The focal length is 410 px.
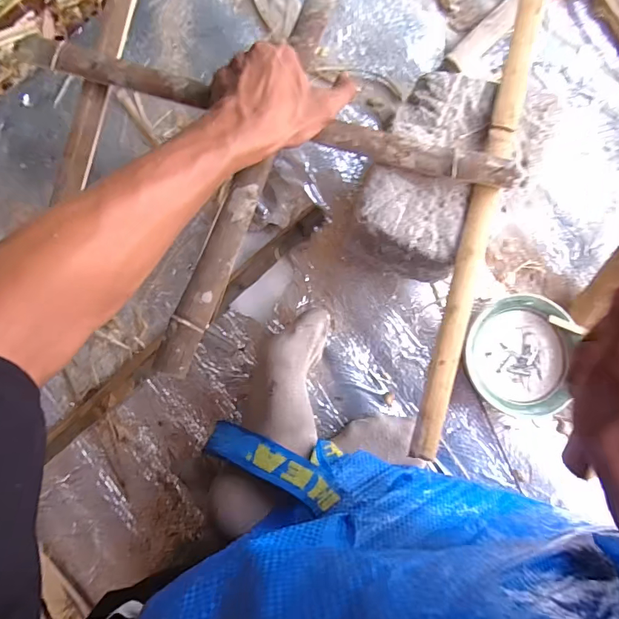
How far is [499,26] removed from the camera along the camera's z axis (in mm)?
471

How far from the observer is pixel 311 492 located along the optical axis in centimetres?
35.3

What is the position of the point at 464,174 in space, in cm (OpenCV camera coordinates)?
(14.1, -12.3, 36.9)

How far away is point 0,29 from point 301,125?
3.535 feet

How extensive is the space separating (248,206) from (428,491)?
1.006 ft

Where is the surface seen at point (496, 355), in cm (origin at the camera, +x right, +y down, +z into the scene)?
(20.9, 5.2, 45.3)

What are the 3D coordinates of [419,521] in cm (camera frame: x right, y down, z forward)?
(9.1, 17.6, 33.6)

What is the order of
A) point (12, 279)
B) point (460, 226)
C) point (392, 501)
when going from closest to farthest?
point (12, 279), point (392, 501), point (460, 226)

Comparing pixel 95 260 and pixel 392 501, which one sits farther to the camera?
pixel 392 501

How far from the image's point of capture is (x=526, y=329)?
461mm

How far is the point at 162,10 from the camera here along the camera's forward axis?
47.6 cm

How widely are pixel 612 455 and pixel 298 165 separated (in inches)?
15.39

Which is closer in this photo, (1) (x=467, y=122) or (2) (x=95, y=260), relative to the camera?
(2) (x=95, y=260)

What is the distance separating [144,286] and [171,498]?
0.797ft

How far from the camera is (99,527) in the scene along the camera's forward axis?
45.5cm

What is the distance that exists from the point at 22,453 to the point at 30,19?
1214 mm

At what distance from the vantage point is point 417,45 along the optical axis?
0.482 m

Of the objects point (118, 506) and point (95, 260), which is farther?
point (118, 506)

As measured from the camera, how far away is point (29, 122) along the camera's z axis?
18.64 inches

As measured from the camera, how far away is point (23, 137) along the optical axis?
0.471m

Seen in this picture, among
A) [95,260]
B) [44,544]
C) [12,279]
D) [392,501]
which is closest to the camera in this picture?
[12,279]

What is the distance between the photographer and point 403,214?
1.249ft

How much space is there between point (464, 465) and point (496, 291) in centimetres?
19.9
